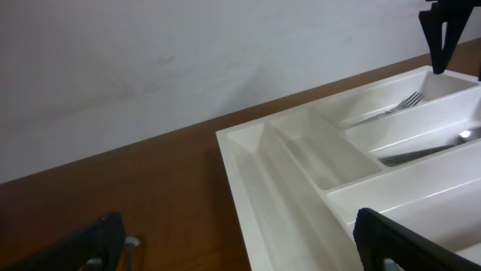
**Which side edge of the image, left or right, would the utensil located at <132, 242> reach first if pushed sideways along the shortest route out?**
left

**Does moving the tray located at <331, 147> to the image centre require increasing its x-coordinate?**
no

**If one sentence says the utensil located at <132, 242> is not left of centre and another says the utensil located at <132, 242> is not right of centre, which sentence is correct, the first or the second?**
the second

